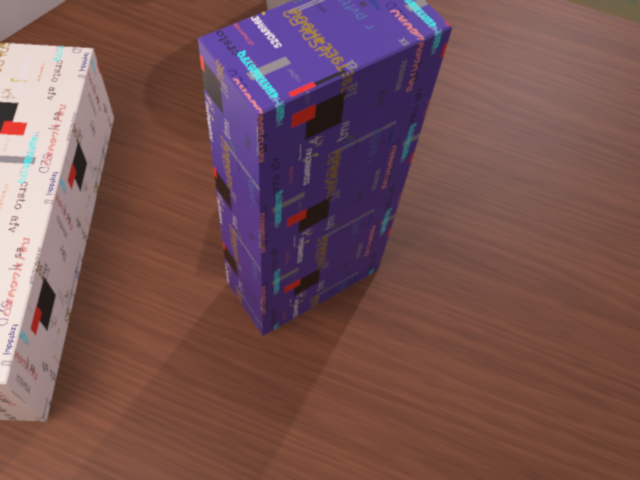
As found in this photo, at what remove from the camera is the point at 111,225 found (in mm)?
422

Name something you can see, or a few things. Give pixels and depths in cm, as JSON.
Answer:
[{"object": "box", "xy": [314, 142], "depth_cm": 25.7}]

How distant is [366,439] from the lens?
14.41 inches

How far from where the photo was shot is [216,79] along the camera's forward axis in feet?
0.795

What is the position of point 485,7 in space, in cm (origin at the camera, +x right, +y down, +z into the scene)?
(13.4, -18.8, 54.5)

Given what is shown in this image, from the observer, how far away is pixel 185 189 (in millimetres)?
439

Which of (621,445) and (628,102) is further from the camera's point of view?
(628,102)

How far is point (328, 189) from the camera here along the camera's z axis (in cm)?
29.4

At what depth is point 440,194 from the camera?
1.477ft

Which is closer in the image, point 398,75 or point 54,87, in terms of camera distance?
point 398,75

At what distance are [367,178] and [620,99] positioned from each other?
293mm

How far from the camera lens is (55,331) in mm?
366

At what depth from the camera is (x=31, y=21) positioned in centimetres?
50.3

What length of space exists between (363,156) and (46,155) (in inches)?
7.28

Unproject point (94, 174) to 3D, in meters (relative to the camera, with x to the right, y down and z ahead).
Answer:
(-0.142, -0.041, 0.424)

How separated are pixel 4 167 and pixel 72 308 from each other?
0.089 metres

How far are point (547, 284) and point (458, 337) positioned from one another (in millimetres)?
71

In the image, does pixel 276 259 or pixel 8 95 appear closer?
pixel 276 259
